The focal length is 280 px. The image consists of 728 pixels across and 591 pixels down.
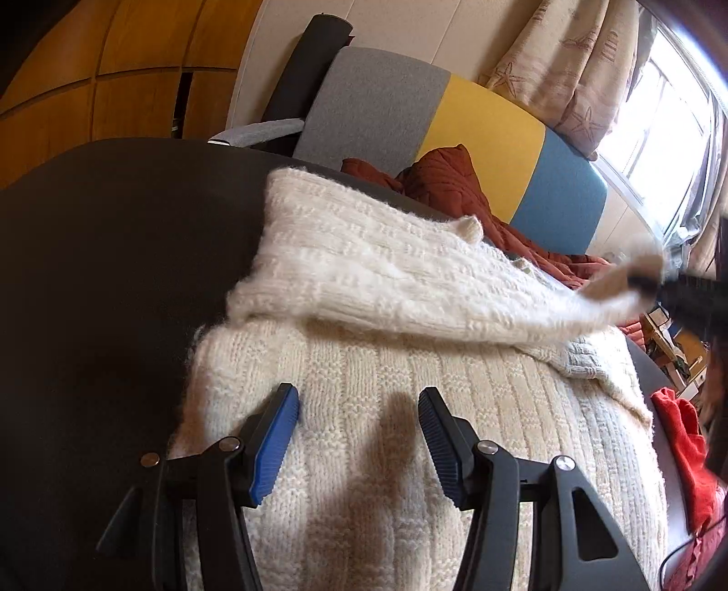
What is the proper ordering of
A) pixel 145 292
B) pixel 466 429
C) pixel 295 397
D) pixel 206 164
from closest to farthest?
pixel 466 429, pixel 295 397, pixel 145 292, pixel 206 164

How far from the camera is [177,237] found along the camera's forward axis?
16.9cm

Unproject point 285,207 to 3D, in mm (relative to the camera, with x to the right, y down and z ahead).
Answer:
(-43, -64, 153)

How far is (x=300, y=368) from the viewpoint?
122 mm

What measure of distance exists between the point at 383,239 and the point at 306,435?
0.12 meters

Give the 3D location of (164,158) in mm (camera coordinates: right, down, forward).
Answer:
(-265, -216, 267)

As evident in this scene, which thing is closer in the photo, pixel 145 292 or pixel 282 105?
pixel 145 292

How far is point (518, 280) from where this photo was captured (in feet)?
0.70

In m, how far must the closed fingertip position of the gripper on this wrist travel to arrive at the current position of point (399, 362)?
0.03

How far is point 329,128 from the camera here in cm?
73.0

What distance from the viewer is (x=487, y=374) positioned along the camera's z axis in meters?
0.15

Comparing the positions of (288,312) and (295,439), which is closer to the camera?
(295,439)

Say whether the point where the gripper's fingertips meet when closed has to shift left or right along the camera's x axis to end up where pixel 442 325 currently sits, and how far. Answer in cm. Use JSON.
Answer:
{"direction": "right", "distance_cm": 4.6}

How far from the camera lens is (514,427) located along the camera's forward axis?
13.1cm

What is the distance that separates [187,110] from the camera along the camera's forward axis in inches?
26.21

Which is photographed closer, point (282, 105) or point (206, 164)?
point (206, 164)

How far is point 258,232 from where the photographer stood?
20.1 centimetres

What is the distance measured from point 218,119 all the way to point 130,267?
1227 millimetres

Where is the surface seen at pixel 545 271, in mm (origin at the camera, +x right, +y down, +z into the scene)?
(399, -95, 494)

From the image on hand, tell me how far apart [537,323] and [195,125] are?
48.35 inches

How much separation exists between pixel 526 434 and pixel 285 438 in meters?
0.13

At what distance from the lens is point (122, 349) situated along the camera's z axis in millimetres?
102

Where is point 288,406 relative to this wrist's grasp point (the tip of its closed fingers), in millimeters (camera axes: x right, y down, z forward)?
(-26, 0, -30)

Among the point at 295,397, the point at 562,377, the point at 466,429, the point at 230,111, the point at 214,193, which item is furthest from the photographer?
the point at 230,111

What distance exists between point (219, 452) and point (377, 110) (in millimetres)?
915

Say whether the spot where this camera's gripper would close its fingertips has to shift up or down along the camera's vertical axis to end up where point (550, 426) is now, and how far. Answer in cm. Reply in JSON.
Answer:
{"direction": "down", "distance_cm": 3.5}

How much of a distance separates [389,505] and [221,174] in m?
0.34
